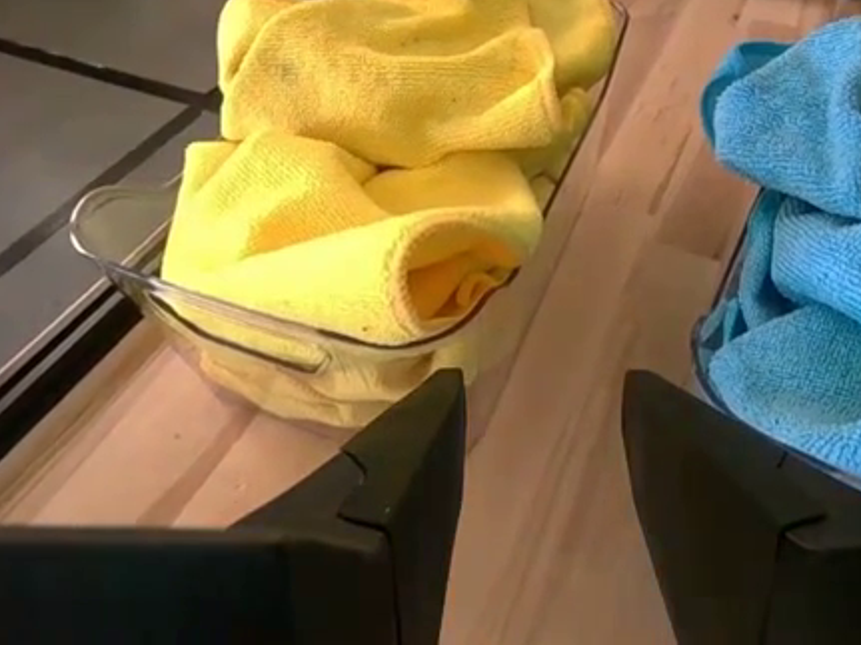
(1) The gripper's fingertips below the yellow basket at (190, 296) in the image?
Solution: Yes.
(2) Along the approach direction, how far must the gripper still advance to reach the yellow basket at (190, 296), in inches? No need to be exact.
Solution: Approximately 4 inches.
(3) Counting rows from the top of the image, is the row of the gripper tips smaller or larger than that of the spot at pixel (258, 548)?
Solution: The row number is smaller for the gripper tips.
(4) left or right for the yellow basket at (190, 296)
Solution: The answer is left.
